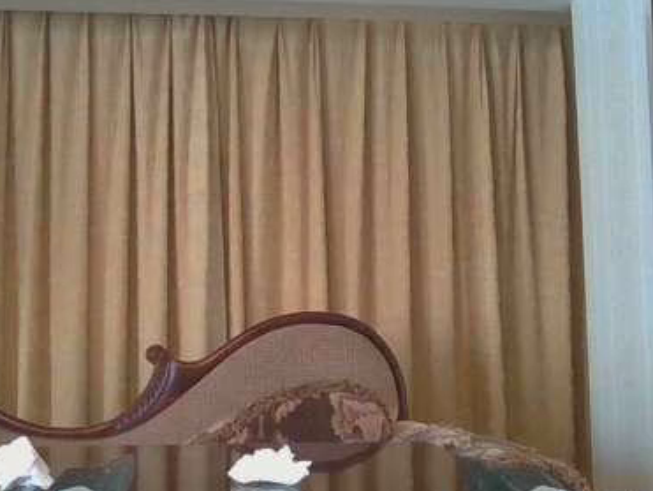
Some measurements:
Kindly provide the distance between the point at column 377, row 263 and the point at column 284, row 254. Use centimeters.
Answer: I'd say 38.9 centimeters.
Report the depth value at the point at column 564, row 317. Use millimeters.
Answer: About 2980 millimeters from the camera.
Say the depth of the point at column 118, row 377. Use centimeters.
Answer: I'd say 262.7 centimeters.
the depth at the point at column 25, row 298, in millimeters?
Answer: The depth is 2610 millimeters.
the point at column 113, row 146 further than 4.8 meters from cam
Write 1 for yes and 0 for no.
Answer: 0
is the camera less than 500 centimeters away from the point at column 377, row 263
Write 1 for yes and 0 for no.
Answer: 1
